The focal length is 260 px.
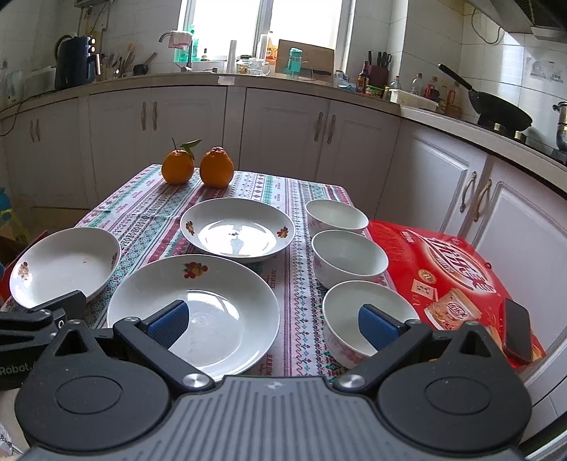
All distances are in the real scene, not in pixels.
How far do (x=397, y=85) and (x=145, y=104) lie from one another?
1.32m

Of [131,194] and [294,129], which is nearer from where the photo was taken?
[131,194]

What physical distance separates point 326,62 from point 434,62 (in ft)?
2.24

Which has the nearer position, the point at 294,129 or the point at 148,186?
the point at 148,186

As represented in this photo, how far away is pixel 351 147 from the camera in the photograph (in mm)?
1182

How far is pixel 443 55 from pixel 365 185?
1.04 m

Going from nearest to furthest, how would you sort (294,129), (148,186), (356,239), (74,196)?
1. (356,239)
2. (148,186)
3. (294,129)
4. (74,196)

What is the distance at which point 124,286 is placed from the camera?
0.26 m

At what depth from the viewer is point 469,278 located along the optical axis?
1.436 ft

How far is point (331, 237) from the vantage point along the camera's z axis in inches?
15.29

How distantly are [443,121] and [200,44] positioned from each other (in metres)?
1.51

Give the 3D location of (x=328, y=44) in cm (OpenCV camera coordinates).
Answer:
(35.8, -131.2, 135.4)

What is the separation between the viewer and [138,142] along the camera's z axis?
1121 millimetres

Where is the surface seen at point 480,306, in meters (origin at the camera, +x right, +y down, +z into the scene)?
(0.383, 0.117, 0.372)

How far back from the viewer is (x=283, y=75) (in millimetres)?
1273

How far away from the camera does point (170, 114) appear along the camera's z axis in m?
1.06

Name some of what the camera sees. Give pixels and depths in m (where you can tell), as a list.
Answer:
- dark phone (518, 330)
- red box (450, 273): 0.447 m

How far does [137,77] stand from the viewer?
0.92 meters
